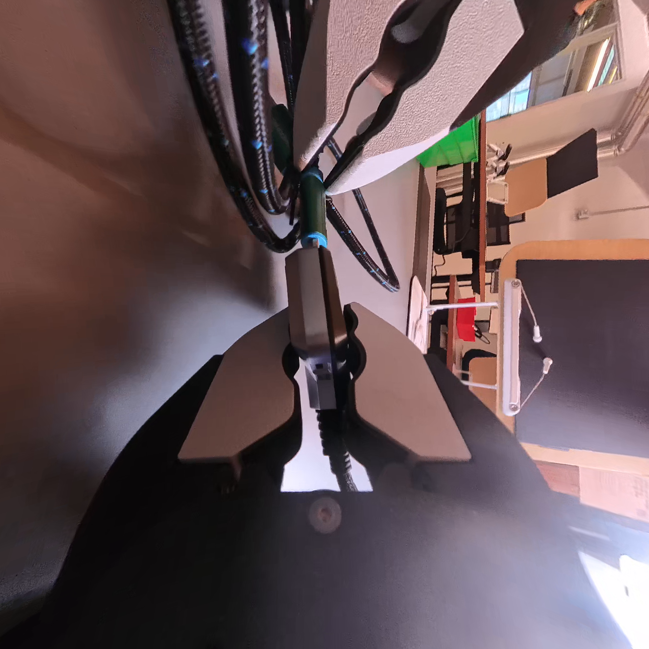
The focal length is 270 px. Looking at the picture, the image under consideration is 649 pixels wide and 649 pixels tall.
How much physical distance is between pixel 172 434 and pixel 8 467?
54 mm

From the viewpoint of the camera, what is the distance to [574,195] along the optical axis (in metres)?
4.038

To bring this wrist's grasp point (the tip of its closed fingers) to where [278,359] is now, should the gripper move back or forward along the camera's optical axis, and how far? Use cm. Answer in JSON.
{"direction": "back", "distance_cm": 5.3}

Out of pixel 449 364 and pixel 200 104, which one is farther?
pixel 449 364

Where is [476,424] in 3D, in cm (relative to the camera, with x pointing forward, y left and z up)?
(7.0, -3.9, -2.6)

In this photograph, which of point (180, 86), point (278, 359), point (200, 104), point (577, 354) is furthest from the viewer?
point (577, 354)

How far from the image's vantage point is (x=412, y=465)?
6.3cm

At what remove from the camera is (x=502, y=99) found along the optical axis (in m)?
4.402

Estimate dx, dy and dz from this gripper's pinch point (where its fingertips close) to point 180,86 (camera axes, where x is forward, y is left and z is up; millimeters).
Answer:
(-25, 63, 96)

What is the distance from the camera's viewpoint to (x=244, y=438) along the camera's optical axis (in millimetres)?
67

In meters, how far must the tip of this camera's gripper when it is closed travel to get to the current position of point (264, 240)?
0.045

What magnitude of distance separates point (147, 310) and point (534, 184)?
236.9 cm

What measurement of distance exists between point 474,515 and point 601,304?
1.745ft

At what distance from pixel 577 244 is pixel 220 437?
1.872 feet

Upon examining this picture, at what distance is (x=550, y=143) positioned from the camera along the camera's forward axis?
4.191m

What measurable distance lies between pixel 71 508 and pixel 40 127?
0.120 meters

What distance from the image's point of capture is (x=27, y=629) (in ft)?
0.252

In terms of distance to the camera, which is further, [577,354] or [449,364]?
[449,364]

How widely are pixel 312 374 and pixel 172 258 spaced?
79 millimetres

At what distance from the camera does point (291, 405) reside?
75 mm

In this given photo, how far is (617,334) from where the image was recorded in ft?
1.317

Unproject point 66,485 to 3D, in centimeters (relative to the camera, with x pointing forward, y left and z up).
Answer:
(8.8, 8.4, -5.2)

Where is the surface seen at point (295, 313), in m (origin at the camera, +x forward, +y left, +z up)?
(0.089, 0.009, 0.004)

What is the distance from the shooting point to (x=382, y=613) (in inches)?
1.54

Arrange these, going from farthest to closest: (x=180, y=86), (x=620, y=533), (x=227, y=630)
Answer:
1. (x=620, y=533)
2. (x=180, y=86)
3. (x=227, y=630)

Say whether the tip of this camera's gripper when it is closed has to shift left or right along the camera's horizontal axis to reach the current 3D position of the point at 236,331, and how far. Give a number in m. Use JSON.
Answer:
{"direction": "left", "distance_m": 0.048}

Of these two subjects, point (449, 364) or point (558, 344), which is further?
point (449, 364)
